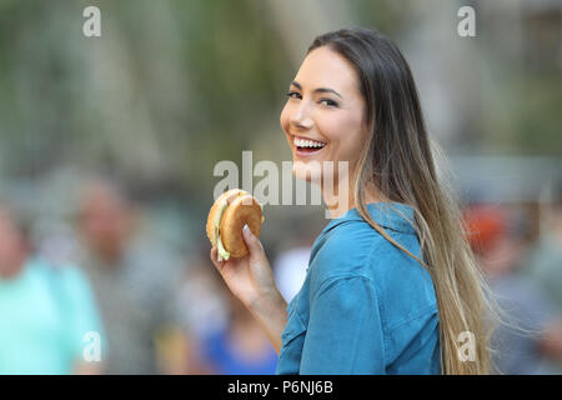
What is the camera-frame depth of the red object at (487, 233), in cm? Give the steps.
Edges: (482, 205), (482, 255)
Real size across the line of sight ≈ 26.5 cm
Apparent size = 255 - 205 = 50 px
Focal length ≈ 1420 px
Depth = focal length · real size / apparent size = 1420 · 26.5 / 50 = 752.6 cm
